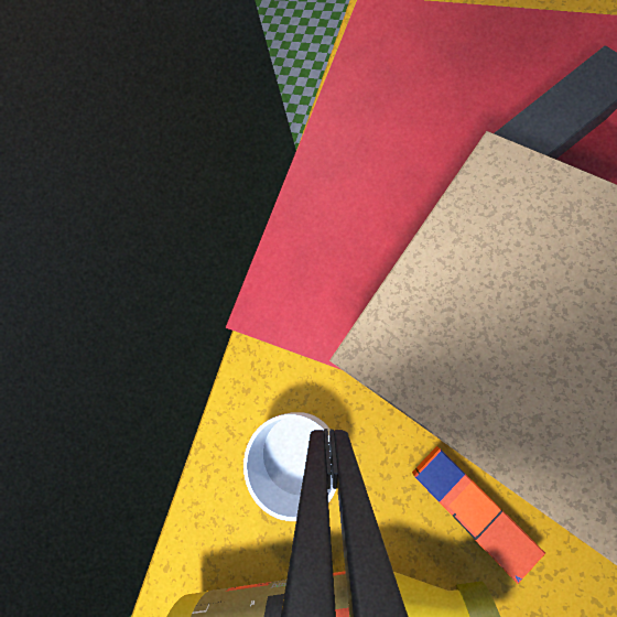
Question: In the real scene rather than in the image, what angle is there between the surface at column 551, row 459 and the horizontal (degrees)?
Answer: 0

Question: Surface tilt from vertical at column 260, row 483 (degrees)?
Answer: 4

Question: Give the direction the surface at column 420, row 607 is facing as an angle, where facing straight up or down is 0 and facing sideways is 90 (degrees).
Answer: 61

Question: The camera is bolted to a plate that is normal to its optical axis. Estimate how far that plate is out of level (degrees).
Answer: 15

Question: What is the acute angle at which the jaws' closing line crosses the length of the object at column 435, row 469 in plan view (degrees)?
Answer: 45

